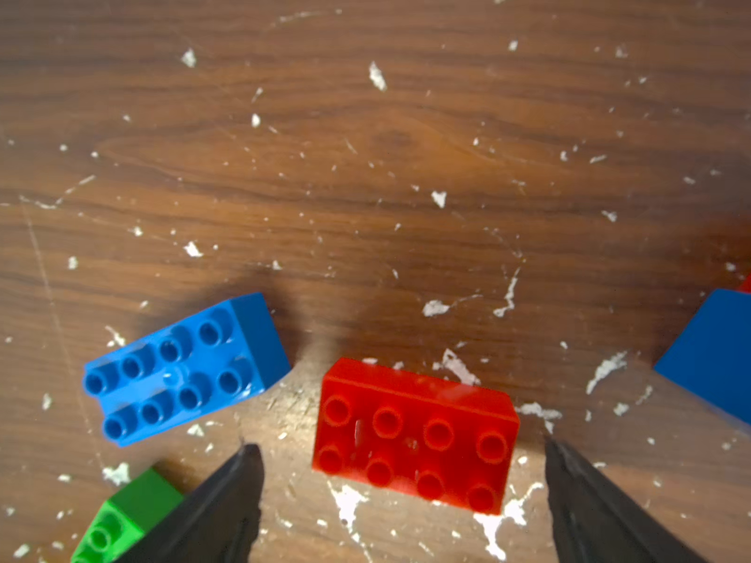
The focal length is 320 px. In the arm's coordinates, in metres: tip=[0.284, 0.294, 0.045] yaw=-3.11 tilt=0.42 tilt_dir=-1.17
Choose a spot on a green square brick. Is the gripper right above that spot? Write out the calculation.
Green square brick: pixel (133, 511)
Going straight down, the gripper lands at: (396, 460)
Gap right in the picture ≈ -0.103 m
Gap up in the picture ≈ -0.033 m
Picture right, in the arm's axes = (cos(yaw), sin(yaw)) = (cos(-3.11), sin(-3.11)) = (-1.000, -0.032)
Picture up, in the arm's axes = (-sin(yaw), cos(yaw)) = (0.032, -1.000)
Move = gap right * picture right + gap up * picture up = -0.103 * (-1.000, -0.032) + (-0.033) * (0.032, -1.000) = (0.102, 0.036) m
New position = tip + move = (0.284, 0.294) + (0.102, 0.036) = (0.386, 0.330) m
Length of the move = sqrt(0.102^2 + 0.036^2) = 0.108 m
Lined up (within 0.02 m)? 0.108 >= 0.02, so no
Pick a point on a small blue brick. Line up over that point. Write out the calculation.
Small blue brick: pixel (211, 360)
Going straight down, the gripper lands at: (396, 460)
Gap right in the picture ≈ -0.064 m
Gap up in the picture ≈ 0.025 m
Picture right, in the arm's axes = (cos(yaw), sin(yaw)) = (cos(-3.11), sin(-3.11)) = (-1.000, -0.032)
Picture up, in the arm's axes = (-sin(yaw), cos(yaw)) = (0.032, -1.000)
Move = gap right * picture right + gap up * picture up = -0.064 * (-1.000, -0.032) + 0.025 * (0.032, -1.000) = (0.065, -0.023) m
New position = tip + move = (0.284, 0.294) + (0.065, -0.023) = (0.349, 0.271) m
Length of the move = sqrt(0.065^2 + (-0.023)^2) = 0.069 m
Lined up already (within 0.02 m)? 0.069 >= 0.02, so no
